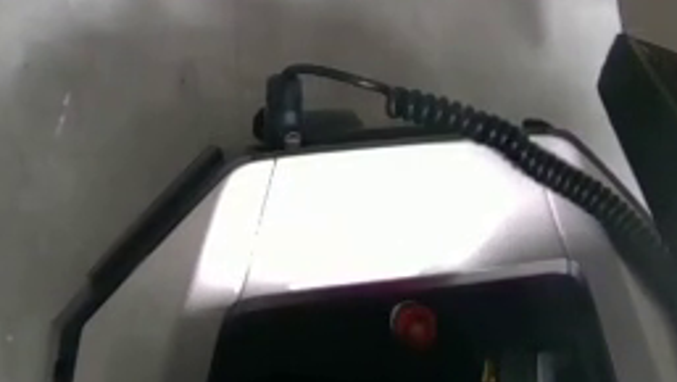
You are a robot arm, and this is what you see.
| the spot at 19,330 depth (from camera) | 74.1 cm |
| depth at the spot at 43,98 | 70.6 cm |
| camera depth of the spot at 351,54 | 79.1 cm |
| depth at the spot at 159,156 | 74.7 cm |
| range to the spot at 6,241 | 72.1 cm |
